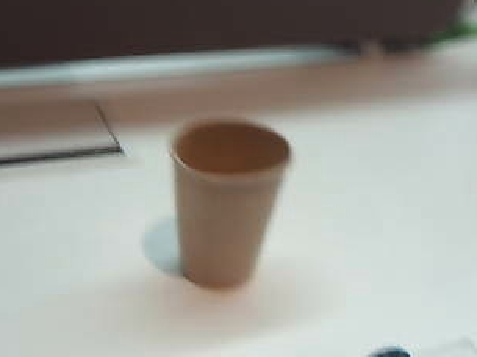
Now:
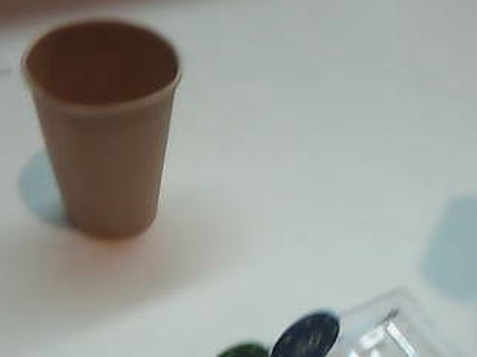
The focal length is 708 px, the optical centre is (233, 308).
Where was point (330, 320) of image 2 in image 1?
[403, 355]
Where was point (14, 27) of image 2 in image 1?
[147, 129]
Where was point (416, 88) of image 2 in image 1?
out of view
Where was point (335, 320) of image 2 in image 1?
[407, 356]
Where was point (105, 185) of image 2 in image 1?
[220, 238]
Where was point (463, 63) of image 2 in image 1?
out of view
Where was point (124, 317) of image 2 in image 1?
[226, 346]
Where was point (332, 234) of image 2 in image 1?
[405, 298]
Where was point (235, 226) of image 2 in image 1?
[321, 285]
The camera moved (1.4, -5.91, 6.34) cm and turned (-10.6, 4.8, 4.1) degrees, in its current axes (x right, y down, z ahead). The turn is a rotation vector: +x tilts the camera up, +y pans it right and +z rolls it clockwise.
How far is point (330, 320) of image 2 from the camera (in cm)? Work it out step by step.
Match in image 1: (403, 355)
Lens distortion: small
With the camera's turn undone = (403, 355) rotated by (10.6, -4.8, -4.1) degrees = (340, 214)
Disparity in y = 214 - 320 = -106 px
Pixels from centre = 214 - 308 = -94 px
Depth = (focal length · move down - pixels from centre · move ahead) / disparity = (708 · (-5.91) - (-94) · 6.34) / (-106) = (-4184.28 - (-595.96)) / (-106) = -3588.32 / (-106) = 33.9 cm
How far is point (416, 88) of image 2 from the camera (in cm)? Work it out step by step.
Match in image 1: out of view, so can't triangulate
Depth ≈ 51.3 cm
